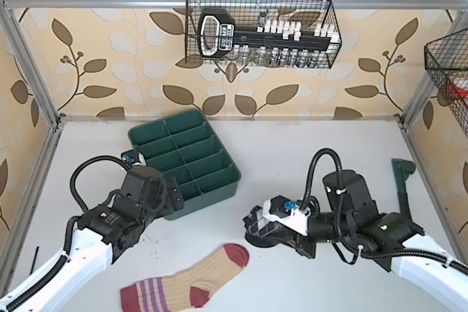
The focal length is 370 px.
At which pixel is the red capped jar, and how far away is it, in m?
(464, 88), 0.817 m
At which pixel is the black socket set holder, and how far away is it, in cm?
(218, 36), 85.1 cm
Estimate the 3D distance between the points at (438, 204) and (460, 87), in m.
0.40
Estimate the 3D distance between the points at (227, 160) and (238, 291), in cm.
34.3
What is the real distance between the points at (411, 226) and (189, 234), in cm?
55.1
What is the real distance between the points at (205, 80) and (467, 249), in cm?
86.2
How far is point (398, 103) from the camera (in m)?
1.22
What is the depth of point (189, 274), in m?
0.89
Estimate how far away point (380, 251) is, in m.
0.56
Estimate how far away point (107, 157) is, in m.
0.74
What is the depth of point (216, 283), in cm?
87.6
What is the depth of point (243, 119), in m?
1.25
